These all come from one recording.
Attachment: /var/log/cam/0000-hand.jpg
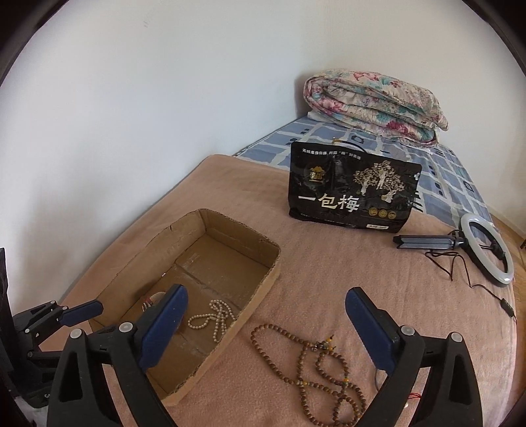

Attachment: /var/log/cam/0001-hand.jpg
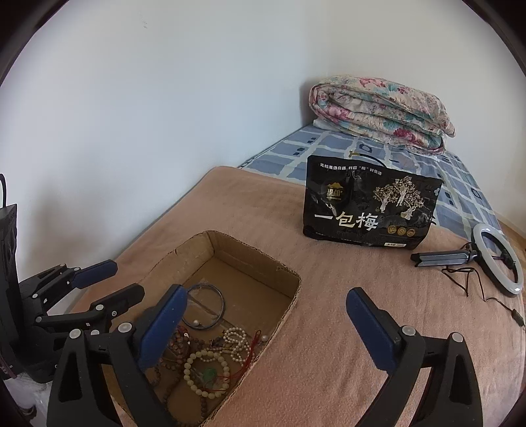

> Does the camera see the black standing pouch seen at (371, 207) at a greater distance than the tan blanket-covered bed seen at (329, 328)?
Yep.
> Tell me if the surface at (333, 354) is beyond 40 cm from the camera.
Nope.
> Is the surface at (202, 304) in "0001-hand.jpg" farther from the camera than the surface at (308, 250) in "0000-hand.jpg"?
Nope.
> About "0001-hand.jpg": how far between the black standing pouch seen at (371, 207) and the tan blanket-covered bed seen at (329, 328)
19.9 cm.
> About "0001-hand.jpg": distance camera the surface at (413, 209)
27.2 cm.
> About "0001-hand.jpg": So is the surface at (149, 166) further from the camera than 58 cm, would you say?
Nope.
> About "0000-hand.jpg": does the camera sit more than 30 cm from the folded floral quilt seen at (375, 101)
Yep.
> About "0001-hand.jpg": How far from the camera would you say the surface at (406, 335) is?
6.1 cm.
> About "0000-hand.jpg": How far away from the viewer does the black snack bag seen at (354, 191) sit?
32.7 cm.
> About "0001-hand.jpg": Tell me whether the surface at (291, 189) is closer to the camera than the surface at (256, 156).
Yep.
